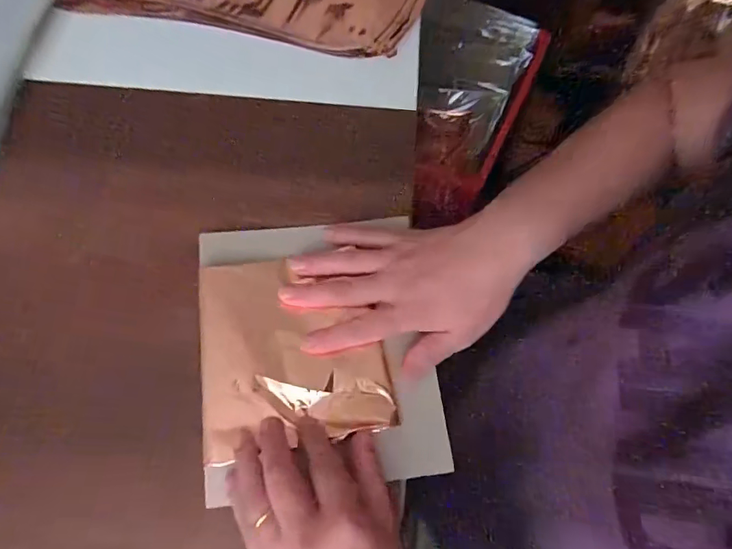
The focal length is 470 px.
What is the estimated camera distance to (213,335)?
0.338m

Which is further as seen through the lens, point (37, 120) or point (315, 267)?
point (37, 120)

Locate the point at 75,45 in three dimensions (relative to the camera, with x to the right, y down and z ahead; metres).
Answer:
(-0.285, -0.225, 0.458)

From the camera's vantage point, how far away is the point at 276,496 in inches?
10.16

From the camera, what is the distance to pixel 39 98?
1.318ft

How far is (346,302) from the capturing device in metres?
0.338

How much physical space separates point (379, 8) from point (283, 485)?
464mm

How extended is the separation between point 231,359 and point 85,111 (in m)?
0.259

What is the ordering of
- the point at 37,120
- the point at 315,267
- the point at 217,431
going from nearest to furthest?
the point at 217,431 → the point at 315,267 → the point at 37,120

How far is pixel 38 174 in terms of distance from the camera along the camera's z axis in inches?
15.32

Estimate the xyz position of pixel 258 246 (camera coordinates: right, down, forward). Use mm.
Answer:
(-82, -21, 357)

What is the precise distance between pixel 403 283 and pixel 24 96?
1.201ft

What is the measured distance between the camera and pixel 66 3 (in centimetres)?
43.3

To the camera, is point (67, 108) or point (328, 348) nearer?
point (328, 348)

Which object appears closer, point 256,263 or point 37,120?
point 256,263

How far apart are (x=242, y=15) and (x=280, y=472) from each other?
43.9 cm

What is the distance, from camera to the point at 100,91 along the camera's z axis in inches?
16.10

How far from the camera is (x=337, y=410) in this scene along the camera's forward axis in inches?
12.65

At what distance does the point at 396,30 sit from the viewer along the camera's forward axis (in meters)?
0.451

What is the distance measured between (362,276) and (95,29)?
36.8 centimetres

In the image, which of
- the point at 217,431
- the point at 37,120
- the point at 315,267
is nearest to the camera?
the point at 217,431

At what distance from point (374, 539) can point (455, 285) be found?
160 millimetres

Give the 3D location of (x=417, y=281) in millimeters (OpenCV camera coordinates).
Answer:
(35, 5, 317)
